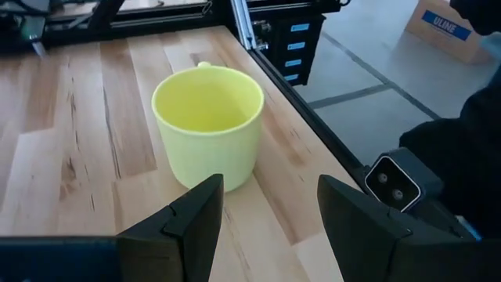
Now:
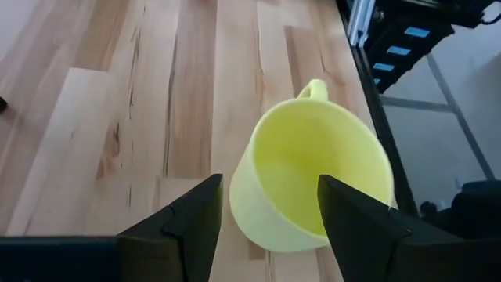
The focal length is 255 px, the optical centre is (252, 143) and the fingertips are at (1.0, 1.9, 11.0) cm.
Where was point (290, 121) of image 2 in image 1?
[188, 90]
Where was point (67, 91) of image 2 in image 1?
[20, 150]
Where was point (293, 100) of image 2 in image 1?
[182, 72]
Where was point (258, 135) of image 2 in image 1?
[158, 103]
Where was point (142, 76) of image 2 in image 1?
[82, 120]
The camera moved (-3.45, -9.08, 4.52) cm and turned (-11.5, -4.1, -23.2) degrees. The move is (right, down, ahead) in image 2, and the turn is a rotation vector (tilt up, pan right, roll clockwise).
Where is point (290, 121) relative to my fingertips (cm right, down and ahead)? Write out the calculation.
In image 1: (188, 90)
Lens distortion: small
Corrected for the turn = (188, 90) rotated by (11.5, 4.1, 23.2) degrees = (241, 17)
Shift in y = 17 - 121 = -104 px
Pixels from centre = 17 - 143 = -126 px
Depth = (focal length · move down - pixels from centre · move ahead) / shift = (255 · (-9.08) - (-126) · 4.52) / (-104) = (-2315.4 - (-569.52)) / (-104) = -1745.88 / (-104) = 16.8 cm
Right of the camera = (x - centre x) · depth / focal length = (290 - 252) · 16.8 / 255 = 2.5 cm
Down from the camera = (y - centre y) · depth / focal length = (121 - 143) · 16.8 / 255 = -1.4 cm
Offset = (right, down, depth) - fingertips = (2.5, -1.4, 16.8) - (1.0, 1.9, 11.0) = (1.5, -3.3, 5.8) cm
Is that point where the fingertips would close? no
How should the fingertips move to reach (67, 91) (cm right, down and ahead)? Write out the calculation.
In image 1: (20, 150)
Lens distortion: small
Corrected for the turn = (20, 150) rotated by (11.5, 4.1, 23.2) degrees = (66, 12)
Shift in y = 12 - 91 = -79 px
Pixels from centre = 12 - 143 = -131 px
Depth = (focal length · move down - pixels from centre · move ahead) / shift = (255 · (-9.08) - (-131) · 4.52) / (-79) = (-2315.4 - (-592.12)) / (-79) = -1723.28 / (-79) = 21.8 cm
Right of the camera ≈ -16.0 cm
Down from the camera ≈ -4.5 cm
Offset = (right, down, depth) - fingertips = (-16.0, -4.5, 21.8) - (1.0, 1.9, 11.0) = (-17.0, -6.4, 10.8) cm
Is that point where the fingertips would close? no
